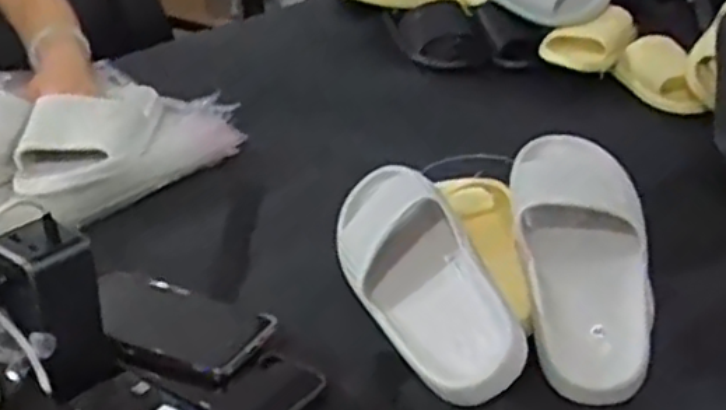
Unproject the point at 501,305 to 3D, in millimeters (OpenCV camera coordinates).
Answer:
(106, 77, 658)

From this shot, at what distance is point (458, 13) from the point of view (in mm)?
1408

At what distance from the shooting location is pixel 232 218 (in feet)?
2.83

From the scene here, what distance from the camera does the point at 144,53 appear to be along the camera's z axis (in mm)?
1976

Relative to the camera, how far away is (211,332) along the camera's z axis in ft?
2.33

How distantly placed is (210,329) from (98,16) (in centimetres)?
157.7

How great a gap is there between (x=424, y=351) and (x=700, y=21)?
2.840 ft

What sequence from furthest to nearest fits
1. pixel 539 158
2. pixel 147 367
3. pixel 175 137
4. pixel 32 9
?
pixel 32 9 → pixel 175 137 → pixel 539 158 → pixel 147 367

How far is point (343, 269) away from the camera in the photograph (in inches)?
30.32

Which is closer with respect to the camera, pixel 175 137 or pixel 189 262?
pixel 189 262

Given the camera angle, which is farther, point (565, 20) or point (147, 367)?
point (565, 20)

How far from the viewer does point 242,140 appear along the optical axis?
3.334ft

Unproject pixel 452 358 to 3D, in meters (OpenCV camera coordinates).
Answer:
(0.067, 0.115, 0.646)

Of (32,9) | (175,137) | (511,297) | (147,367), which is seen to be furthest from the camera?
(32,9)

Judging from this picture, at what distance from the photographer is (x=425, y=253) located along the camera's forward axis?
2.324 feet

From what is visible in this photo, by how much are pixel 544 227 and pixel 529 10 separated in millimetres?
663

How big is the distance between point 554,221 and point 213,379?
0.32 metres

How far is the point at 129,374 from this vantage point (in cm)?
60.3

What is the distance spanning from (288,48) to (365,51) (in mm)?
215

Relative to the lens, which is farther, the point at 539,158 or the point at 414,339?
the point at 539,158

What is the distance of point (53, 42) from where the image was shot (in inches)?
42.53

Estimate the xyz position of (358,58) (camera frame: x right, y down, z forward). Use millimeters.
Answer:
(-7, -266, 1566)

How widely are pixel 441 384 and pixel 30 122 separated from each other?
52.3 centimetres
